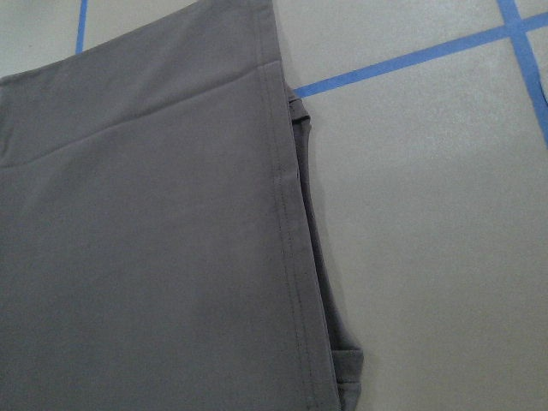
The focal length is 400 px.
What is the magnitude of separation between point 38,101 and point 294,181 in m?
0.330

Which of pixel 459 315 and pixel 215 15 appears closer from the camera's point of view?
pixel 459 315

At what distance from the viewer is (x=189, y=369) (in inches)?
10.99

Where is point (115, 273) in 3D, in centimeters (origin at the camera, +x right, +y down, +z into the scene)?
(-13.3, 5.8, 32.9)

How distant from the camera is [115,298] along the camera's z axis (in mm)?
322

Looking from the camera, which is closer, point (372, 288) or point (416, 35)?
point (372, 288)

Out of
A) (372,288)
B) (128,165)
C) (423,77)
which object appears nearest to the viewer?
(372,288)

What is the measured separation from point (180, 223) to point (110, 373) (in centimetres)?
12.5

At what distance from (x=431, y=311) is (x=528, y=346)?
51mm

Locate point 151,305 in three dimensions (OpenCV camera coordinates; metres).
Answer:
(-0.096, 0.078, 0.307)

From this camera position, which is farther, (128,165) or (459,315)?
(128,165)

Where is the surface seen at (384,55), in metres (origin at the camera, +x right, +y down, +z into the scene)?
(0.082, -0.112, 0.296)

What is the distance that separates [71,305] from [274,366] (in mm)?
192

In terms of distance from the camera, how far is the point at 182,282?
0.990 ft

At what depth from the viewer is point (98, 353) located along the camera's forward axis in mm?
313

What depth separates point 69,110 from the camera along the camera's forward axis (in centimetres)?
41.4

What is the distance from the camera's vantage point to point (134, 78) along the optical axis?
0.392 meters

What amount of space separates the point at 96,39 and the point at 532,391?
489 mm

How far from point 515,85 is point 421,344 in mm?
175

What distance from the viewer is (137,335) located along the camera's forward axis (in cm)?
30.4

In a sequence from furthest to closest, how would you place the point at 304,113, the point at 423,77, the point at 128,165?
1. the point at 128,165
2. the point at 304,113
3. the point at 423,77

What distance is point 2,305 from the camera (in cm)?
36.7

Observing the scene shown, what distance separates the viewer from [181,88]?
0.363m
